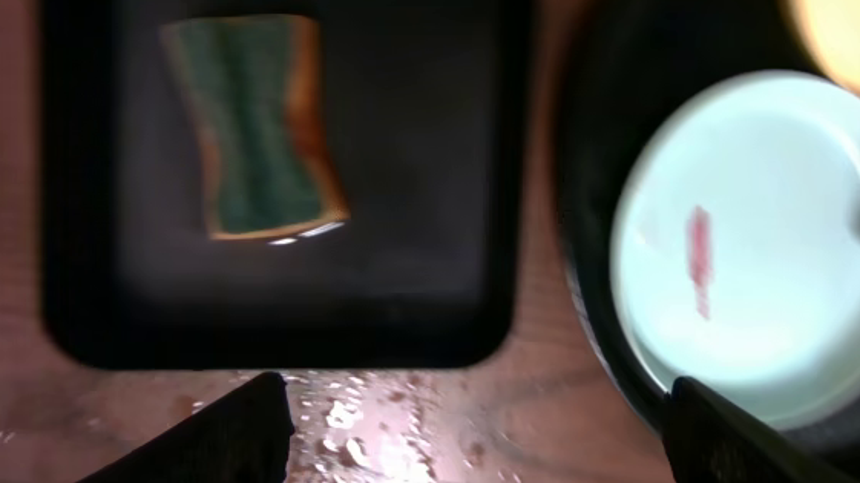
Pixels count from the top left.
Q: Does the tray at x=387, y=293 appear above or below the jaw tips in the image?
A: above
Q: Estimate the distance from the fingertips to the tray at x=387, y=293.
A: approx. 6.3 inches
